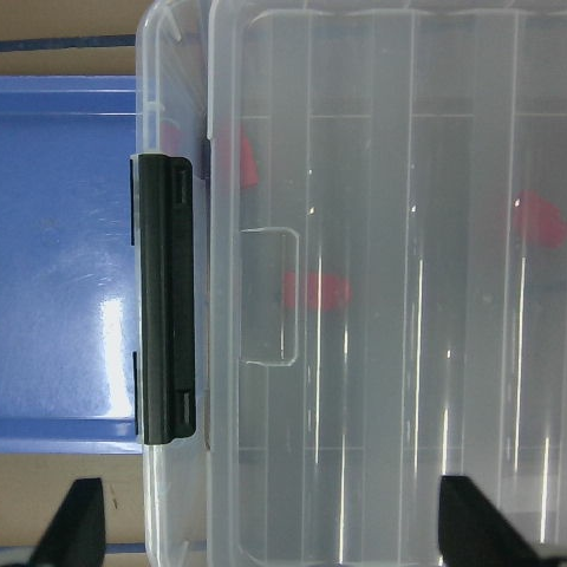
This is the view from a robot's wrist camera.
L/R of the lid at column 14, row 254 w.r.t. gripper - Left
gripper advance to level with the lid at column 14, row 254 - 35.7 cm
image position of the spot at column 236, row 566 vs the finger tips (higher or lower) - Lower
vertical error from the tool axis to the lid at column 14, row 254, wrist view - Up by 4.9 cm
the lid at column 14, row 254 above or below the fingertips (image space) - Above
